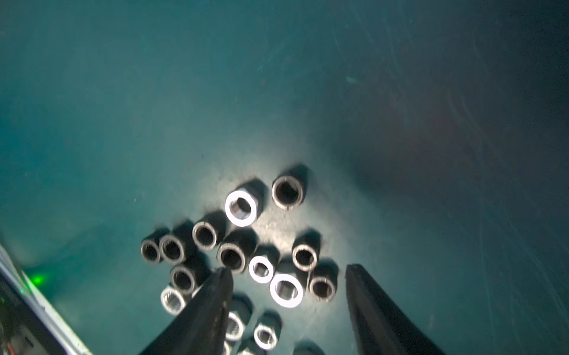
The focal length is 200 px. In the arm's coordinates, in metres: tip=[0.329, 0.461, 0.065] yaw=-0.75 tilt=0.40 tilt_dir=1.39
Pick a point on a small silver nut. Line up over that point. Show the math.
Small silver nut: pixel (267, 329)
Where the gripper would land: (304, 247)
Offset right in the picture ≈ -0.027 m
Offset up in the picture ≈ -0.069 m
Picture right, in the arm's axes = (cos(yaw), sin(yaw)) = (cos(-0.75), sin(-0.75)) = (0.732, -0.682)
Picture up, in the arm's axes = (-sin(yaw), cos(yaw)) = (0.682, 0.732)
Move = offset right × picture right + offset up × picture up = -0.027 × (0.732, -0.682) + (-0.069) × (0.682, 0.732) = (-0.067, -0.032) m
New position = tip + move = (0.329, 0.461) + (-0.067, -0.032) = (0.262, 0.429) m
Distance to move = √((-0.067)² + (-0.032)²) = 0.074 m
Lined up already (within 0.02 m)? 0.074 ≥ 0.02, so no
